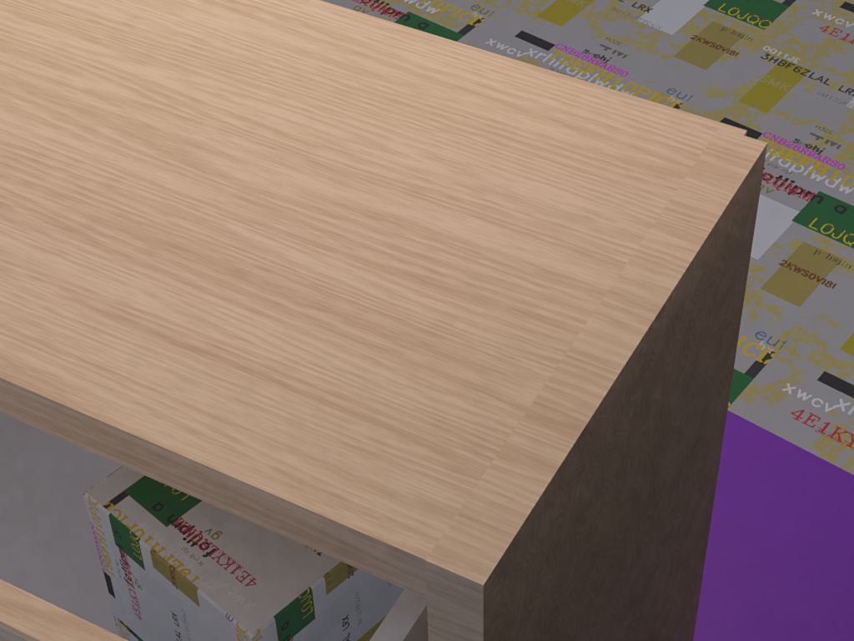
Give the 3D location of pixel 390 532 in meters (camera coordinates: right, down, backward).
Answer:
(-0.009, 0.054, -0.438)

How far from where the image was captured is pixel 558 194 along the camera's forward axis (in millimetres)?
529

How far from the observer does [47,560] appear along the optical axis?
2.079ft

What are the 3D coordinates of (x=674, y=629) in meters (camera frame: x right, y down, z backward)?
(0.098, 0.122, -0.684)

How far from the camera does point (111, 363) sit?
0.482 meters

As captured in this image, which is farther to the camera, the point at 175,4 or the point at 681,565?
the point at 681,565

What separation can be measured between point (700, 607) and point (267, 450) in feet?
1.403

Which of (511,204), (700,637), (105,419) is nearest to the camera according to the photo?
(105,419)

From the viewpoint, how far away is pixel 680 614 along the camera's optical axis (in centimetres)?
68.5

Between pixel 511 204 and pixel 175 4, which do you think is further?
pixel 175 4

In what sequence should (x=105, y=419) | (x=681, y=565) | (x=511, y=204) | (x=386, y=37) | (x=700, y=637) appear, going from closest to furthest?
(x=105, y=419) < (x=511, y=204) < (x=386, y=37) < (x=681, y=565) < (x=700, y=637)

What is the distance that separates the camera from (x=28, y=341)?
48.9 cm

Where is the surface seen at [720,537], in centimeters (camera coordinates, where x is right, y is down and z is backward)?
(14.7, 10.8, -86.5)

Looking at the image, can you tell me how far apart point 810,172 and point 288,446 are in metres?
1.626

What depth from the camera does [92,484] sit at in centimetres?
65.9

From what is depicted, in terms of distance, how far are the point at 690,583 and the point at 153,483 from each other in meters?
0.243

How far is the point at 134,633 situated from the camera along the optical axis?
574 millimetres

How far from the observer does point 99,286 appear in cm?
50.4

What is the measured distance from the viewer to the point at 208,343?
0.487 meters

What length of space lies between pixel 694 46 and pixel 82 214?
5.696 feet

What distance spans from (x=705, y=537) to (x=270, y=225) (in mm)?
249

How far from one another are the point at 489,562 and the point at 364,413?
0.198 feet

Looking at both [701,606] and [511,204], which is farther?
[701,606]
